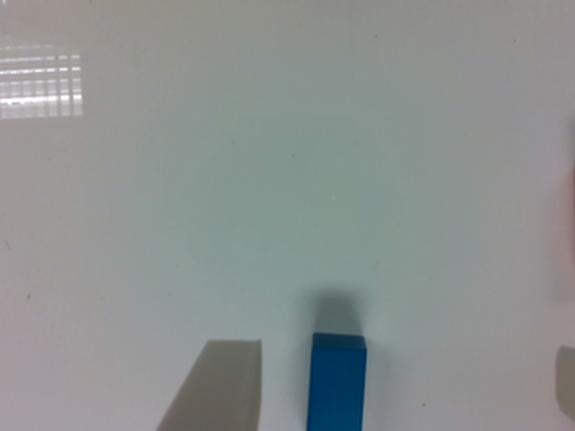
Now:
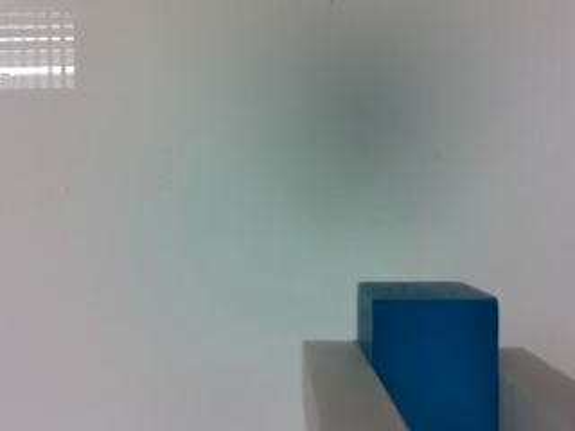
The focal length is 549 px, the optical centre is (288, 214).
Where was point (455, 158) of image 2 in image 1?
[389, 266]
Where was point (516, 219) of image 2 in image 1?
[437, 310]
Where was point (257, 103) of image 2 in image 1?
[241, 229]
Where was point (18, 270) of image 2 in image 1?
[67, 359]
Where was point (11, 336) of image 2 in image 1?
[63, 408]
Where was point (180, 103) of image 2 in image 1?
[183, 231]
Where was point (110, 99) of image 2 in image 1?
[131, 231]
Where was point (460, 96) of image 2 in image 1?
[391, 220]
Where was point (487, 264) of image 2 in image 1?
[417, 344]
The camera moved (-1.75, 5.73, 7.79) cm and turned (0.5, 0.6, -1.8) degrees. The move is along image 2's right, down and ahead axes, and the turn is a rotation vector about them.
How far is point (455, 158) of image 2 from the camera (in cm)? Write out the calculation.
Same point in image 1: (389, 266)
Lens distortion: small
With the camera's turn undone = (389, 266) rotated by (-0.5, -0.6, 1.8) degrees = (381, 274)
Disparity in y = 274 - 158 = 116 px
Pixels from centre = 274 - 214 = 60 px
Depth = (focal length * move down - pixels from centre * move ahead) / disparity = (549 * 5.73 - 60 * 7.79) / 116 = (3145.77 - 467.4) / 116 = 2678.37 / 116 = 23.1 cm
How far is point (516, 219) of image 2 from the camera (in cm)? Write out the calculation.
Same point in image 1: (437, 310)
Lens distortion: small
With the camera's turn undone = (437, 310) rotated by (-0.5, -0.6, 1.8) degrees = (428, 319)
Disparity in y = 319 - 219 = 100 px
Pixels from centre = 319 - 214 = 105 px
Depth = (focal length * move down - pixels from centre * move ahead) / disparity = (549 * 5.73 - 105 * 7.79) / 100 = (3145.77 - 817.95) / 100 = 2327.82 / 100 = 23.3 cm
